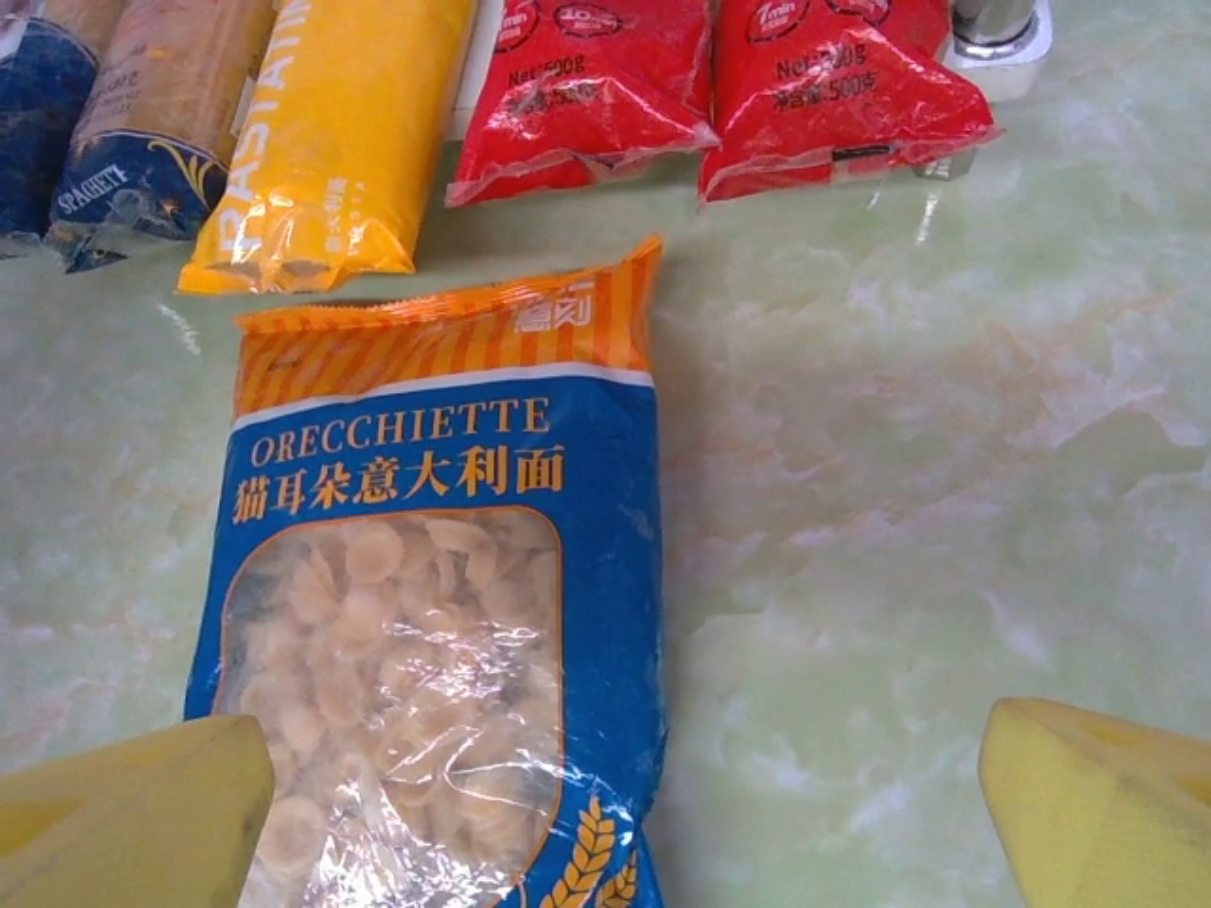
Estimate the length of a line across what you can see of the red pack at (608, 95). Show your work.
Real size ≈ 7.0 cm
Endpoints: (479, 103), (708, 90)
Size in the image = √((708 - 479)² + (103 - 90)²) = 229 px
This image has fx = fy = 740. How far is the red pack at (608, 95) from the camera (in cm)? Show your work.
Depth = focal length · real size / size in the image = 740 · 7.0 / 229 = 22.6 cm
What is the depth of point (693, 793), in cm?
24.2
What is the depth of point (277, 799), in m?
0.229
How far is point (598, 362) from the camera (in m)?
0.247
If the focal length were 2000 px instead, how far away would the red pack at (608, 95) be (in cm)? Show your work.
Depth = focal length · real size / size in the image = 2000 · 7.0 / 229 = 61.1 cm
